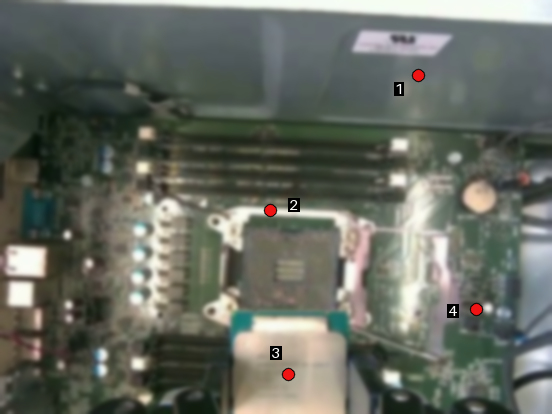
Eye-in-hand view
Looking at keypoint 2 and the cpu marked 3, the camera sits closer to the cpu marked 3.
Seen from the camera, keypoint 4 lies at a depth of 23.4 cm.
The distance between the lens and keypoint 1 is 16.5 cm.
